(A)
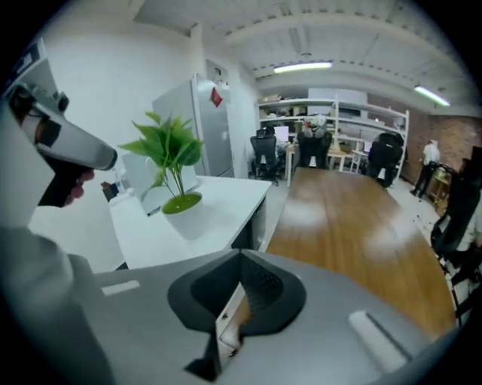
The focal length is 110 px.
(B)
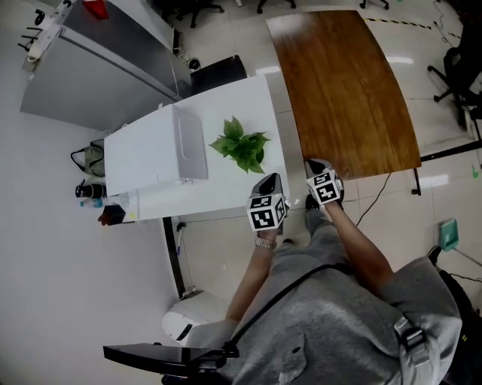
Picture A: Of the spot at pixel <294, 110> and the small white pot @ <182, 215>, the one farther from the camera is the spot at pixel <294, 110>.
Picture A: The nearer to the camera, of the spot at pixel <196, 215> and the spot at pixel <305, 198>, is the spot at pixel <196, 215>.
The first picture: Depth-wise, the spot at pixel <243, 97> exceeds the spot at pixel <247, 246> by 903 millimetres.
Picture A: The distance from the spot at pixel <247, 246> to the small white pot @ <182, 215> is 797 millimetres.
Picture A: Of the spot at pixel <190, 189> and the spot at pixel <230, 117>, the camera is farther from the spot at pixel <230, 117>.
